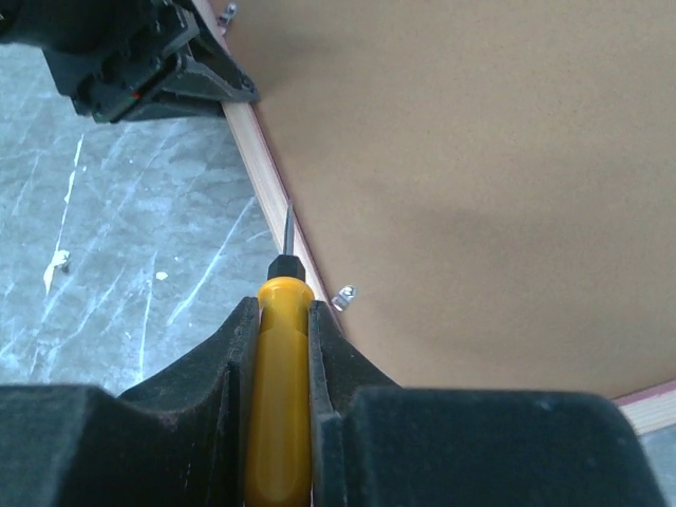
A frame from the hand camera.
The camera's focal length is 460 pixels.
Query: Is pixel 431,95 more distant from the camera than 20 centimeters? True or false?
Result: true
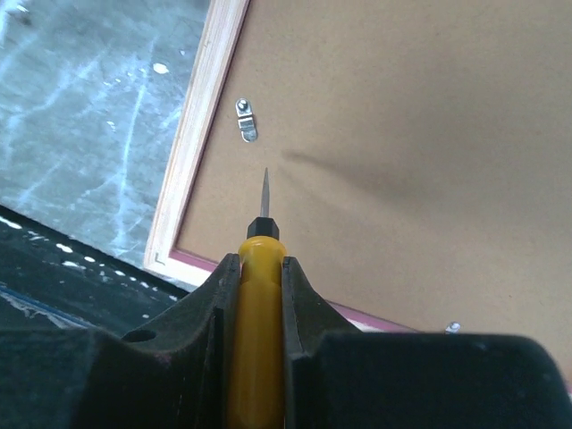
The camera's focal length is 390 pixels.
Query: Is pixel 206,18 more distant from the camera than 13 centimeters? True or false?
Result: true
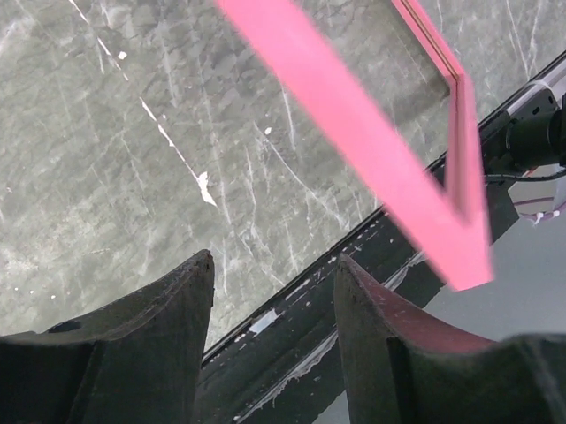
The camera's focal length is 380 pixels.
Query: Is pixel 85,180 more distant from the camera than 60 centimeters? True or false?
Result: false
